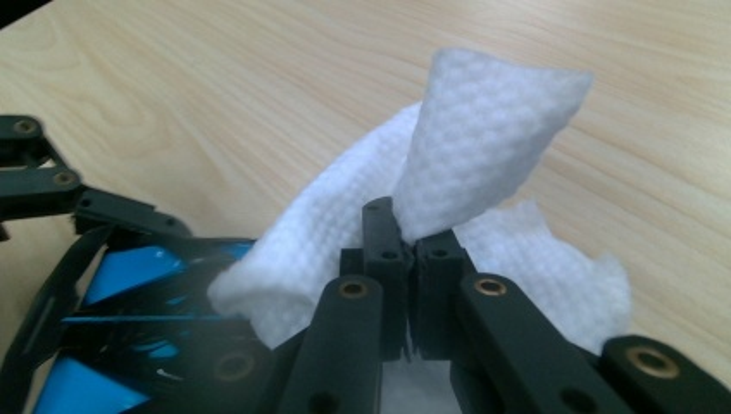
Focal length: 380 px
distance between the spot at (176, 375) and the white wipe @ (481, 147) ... 9.2cm.
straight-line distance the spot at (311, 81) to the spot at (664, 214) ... 16.8cm.
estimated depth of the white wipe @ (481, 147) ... 8.2cm.
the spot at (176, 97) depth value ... 21.3cm.
